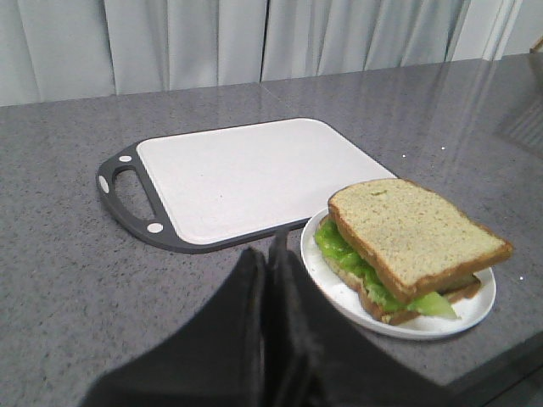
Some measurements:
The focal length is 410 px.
Input: Tell me which of the spot at pixel x=428, y=41 and the spot at pixel x=269, y=368 sits nearer to the lens.
Output: The spot at pixel x=269, y=368
Input: how about the spot at pixel x=133, y=198, is it farther than 0.2 metres from the camera
Output: Yes
Input: Can you tell if the spot at pixel x=170, y=231 is closer to the camera than the spot at pixel x=398, y=135?
Output: Yes
